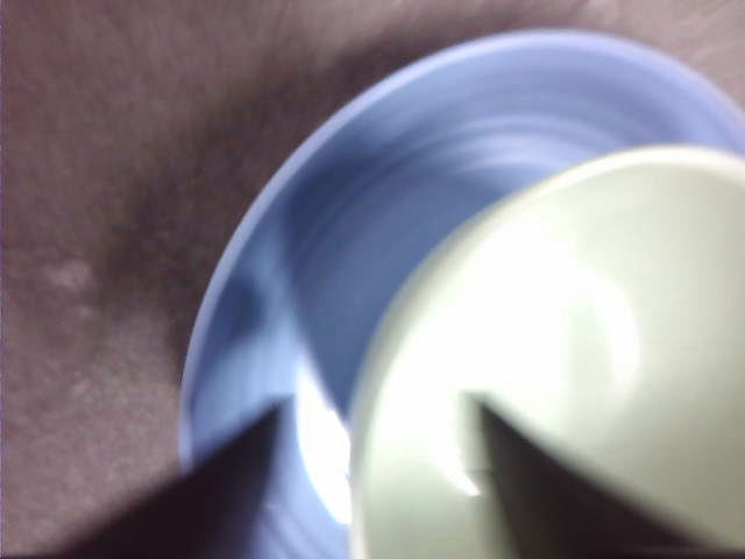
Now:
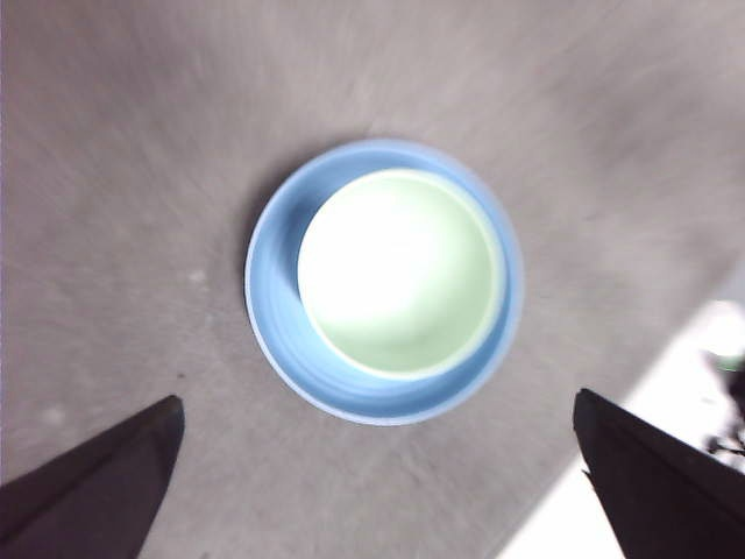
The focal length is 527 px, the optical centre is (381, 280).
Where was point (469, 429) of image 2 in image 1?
out of view
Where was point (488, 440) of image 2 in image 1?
out of view
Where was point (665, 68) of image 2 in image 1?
out of view
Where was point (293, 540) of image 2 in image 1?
out of view
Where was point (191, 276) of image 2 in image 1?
[51, 278]
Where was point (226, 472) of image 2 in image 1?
out of view
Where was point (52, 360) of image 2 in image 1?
out of view
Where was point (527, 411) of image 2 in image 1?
out of view
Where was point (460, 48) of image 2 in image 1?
out of view
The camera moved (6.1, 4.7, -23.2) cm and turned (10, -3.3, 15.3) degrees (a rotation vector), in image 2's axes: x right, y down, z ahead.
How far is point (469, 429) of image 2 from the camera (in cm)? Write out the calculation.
Same point in image 1: out of view, so can't triangulate
Depth by eye ≈ 40.5 cm
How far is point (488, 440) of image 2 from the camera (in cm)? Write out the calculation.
Same point in image 1: out of view, so can't triangulate
Depth by eye ≈ 40.7 cm
